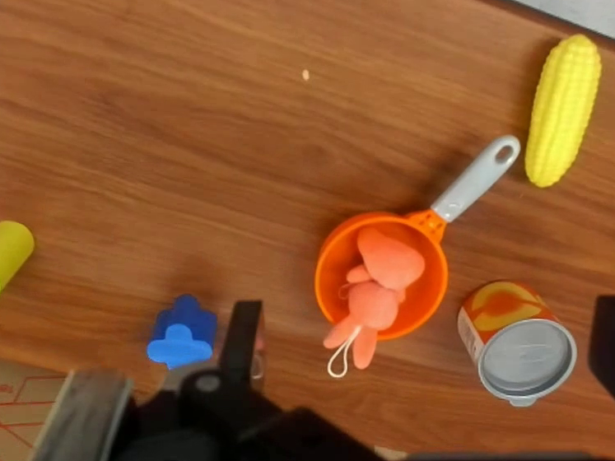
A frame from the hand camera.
Q1. What depth would a depth sensor at the camera report for the spot at pixel (x=227, y=89) (centimeters)? No need to be exact.
A1. 37 centimeters.

Q2. What depth would a depth sensor at the camera report for the toy at (x=373, y=304) (centimeters)? No need to be exact.
A2. 38 centimeters.

Q3. What depth would a depth sensor at the camera report for the pan at (x=423, y=306) (centimeters)? No need to be exact.
A3. 40 centimeters.

Q4. What depth would a depth sensor at the camera report for the spot at pixel (x=260, y=258) (centimeters)? No need to be exact.
A4. 42 centimeters.

Q5. What depth would a depth sensor at the camera report for the spot at pixel (x=188, y=226) (centimeters)? No need to be exact.
A5. 41 centimeters.

